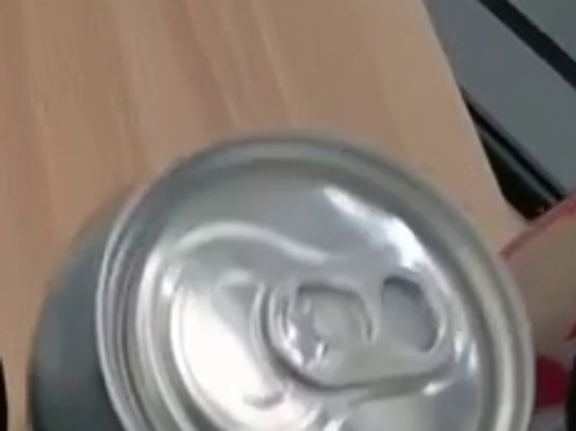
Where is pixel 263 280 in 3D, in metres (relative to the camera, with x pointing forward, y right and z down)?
(0.090, -0.003, 0.007)

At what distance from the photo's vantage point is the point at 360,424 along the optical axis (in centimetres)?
8.6

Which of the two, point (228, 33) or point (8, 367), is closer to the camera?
point (8, 367)

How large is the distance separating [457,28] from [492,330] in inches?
72.95

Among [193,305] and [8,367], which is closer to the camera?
[193,305]

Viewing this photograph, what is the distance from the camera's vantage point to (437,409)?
89 mm

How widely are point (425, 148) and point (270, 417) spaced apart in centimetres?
19.7

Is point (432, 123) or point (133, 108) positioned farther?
point (432, 123)

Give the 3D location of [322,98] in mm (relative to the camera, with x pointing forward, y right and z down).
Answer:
(266, 11, -38)

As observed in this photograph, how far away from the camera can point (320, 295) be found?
0.090m

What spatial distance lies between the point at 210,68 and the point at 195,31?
0.051 feet

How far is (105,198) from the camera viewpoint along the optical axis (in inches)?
8.80

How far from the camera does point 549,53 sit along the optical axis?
6.321ft

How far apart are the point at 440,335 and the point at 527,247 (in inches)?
3.02

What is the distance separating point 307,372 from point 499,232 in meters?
0.189

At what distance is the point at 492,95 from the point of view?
1.790 meters

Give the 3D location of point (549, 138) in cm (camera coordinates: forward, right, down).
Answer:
(178.0, 55.3, -16.2)

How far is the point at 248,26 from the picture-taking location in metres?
0.271

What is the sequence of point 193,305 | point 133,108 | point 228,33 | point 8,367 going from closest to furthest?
1. point 193,305
2. point 8,367
3. point 133,108
4. point 228,33

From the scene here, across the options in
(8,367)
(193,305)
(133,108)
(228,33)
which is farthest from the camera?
(228,33)

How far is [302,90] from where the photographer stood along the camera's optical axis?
10.44 inches

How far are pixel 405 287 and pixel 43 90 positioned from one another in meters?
0.172

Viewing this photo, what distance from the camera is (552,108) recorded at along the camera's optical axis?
6.009 feet
